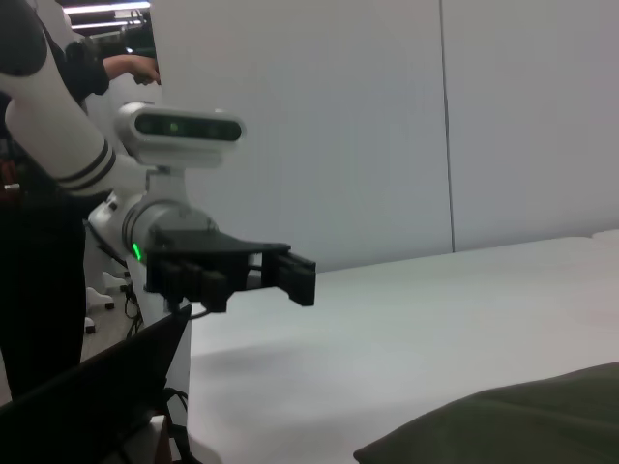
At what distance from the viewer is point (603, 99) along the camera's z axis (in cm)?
87.9

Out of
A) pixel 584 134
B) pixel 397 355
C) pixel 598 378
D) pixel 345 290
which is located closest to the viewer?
pixel 598 378

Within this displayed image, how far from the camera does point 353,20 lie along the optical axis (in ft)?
2.621

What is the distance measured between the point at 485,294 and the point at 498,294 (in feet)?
0.048

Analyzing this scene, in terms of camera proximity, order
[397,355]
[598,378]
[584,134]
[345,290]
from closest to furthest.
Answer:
1. [598,378]
2. [397,355]
3. [345,290]
4. [584,134]

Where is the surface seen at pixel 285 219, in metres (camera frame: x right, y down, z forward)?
(-0.042, -0.021, 0.838)

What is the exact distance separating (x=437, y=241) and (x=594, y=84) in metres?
0.325

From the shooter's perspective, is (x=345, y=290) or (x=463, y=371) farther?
(x=345, y=290)

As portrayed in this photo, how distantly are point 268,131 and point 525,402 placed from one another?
21.22 inches

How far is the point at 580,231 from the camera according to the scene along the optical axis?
2.995ft

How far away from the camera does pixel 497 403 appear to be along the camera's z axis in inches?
14.25

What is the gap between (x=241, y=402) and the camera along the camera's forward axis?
466mm

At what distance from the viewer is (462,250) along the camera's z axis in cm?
88.5

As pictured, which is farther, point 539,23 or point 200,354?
point 539,23

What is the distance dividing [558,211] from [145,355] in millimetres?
633

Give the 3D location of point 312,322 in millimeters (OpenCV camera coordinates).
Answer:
(-3, 96, 635)

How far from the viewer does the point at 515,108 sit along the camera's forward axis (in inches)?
33.84

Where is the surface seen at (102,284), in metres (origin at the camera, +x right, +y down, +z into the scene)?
(-1.224, 0.290, 3.385)

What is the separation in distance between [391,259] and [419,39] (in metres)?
0.315

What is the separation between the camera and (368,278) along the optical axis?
78.1 centimetres

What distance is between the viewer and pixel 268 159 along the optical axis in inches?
32.23

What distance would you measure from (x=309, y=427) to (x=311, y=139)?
48.6 centimetres

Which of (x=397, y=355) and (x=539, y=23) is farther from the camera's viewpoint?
(x=539, y=23)
